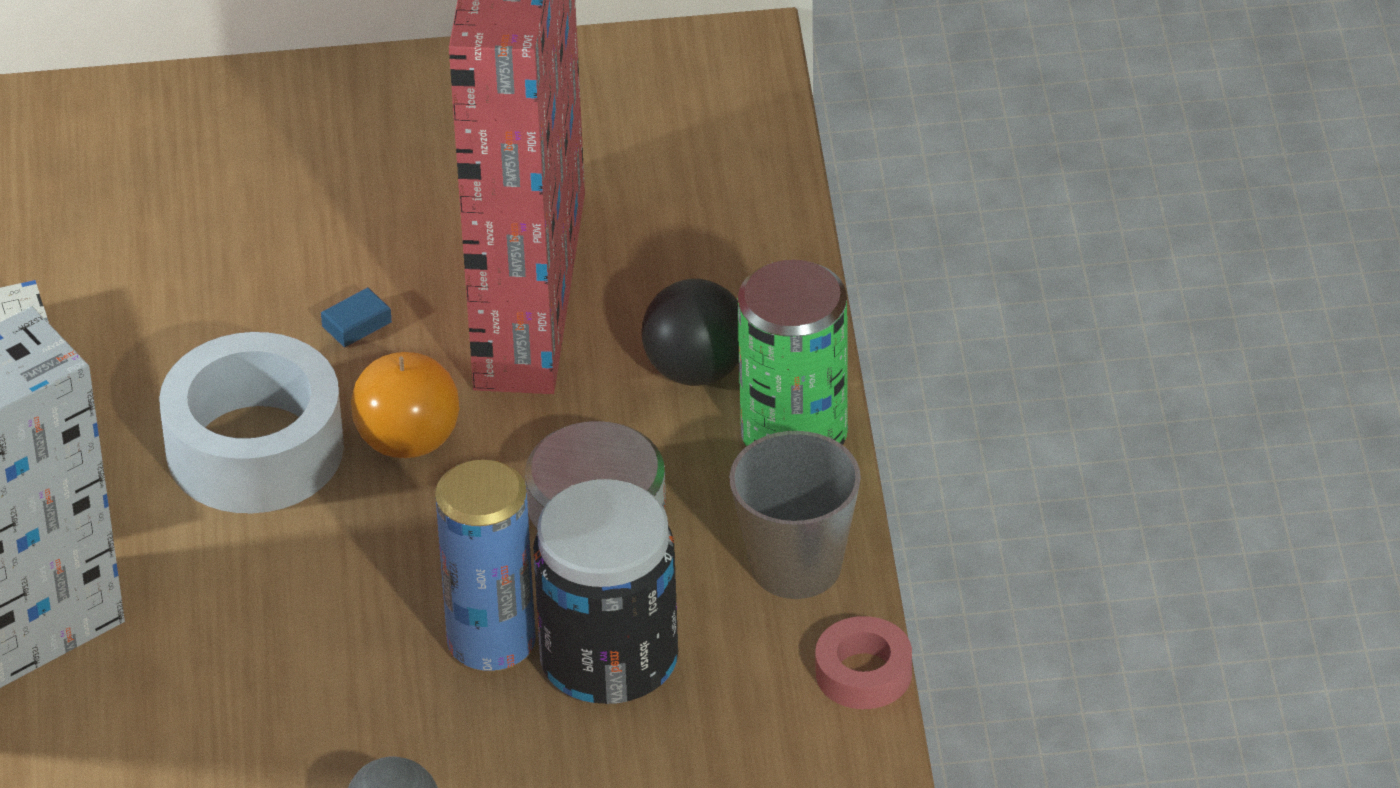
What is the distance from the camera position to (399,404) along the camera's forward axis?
3.403m

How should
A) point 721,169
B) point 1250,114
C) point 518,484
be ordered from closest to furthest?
1. point 518,484
2. point 721,169
3. point 1250,114

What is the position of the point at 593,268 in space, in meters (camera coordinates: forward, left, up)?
(3.563, 0.068, 0.080)

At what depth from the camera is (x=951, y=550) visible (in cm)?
428.5

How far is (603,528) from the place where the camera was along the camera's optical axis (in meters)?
3.238

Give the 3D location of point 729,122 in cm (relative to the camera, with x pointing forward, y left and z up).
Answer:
(365.8, -1.9, 17.8)

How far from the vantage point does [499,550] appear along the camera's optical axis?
3.242 meters

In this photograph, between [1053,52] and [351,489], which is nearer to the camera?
[351,489]

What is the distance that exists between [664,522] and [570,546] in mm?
57

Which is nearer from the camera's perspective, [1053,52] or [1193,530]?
[1193,530]

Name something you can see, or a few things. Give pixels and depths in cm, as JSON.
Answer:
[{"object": "can", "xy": [793, 351], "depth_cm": 335.6}]

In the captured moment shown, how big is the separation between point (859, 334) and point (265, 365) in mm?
1077

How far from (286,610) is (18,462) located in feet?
0.736

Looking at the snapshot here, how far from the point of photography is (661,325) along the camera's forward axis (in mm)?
3446

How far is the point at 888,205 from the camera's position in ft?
14.967

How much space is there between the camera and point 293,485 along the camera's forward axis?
3409 millimetres

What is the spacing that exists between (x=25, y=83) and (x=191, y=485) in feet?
1.343

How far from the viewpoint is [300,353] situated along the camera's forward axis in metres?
3.445
